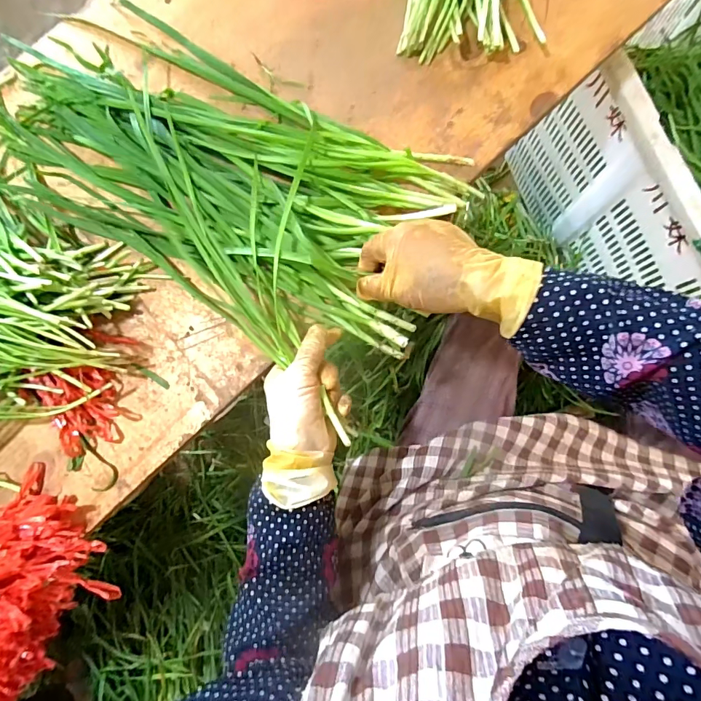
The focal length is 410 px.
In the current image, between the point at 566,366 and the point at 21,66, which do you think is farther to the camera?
the point at 21,66

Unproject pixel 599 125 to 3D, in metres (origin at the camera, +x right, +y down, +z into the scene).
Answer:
(0.346, -0.313, 0.601)

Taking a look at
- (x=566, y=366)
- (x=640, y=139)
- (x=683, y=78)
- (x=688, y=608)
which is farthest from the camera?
(x=683, y=78)

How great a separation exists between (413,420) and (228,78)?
0.445 metres

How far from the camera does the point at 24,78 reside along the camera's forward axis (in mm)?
455

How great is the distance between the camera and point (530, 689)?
0.175 metres

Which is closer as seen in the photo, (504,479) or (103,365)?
(103,365)

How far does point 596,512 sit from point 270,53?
1.883 feet

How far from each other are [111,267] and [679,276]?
2.249ft

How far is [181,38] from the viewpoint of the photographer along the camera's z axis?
456 millimetres

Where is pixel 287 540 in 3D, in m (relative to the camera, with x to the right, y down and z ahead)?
(-0.049, 0.146, 0.311)

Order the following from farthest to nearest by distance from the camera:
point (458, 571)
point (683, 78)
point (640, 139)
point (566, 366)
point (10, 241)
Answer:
point (683, 78), point (640, 139), point (10, 241), point (566, 366), point (458, 571)

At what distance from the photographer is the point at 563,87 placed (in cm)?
44.0

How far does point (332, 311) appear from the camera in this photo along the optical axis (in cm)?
39.9

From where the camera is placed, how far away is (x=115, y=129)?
413 mm

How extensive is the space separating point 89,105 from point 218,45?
0.506 feet

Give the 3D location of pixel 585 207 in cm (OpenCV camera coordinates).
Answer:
(37.8, -23.1, 69.2)

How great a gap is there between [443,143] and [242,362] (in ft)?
0.996

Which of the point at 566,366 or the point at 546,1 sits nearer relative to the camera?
the point at 566,366

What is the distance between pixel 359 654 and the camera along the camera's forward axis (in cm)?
22.3

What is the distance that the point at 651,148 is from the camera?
514 millimetres

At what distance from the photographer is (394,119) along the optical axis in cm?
44.3

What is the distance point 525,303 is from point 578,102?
20.67 inches
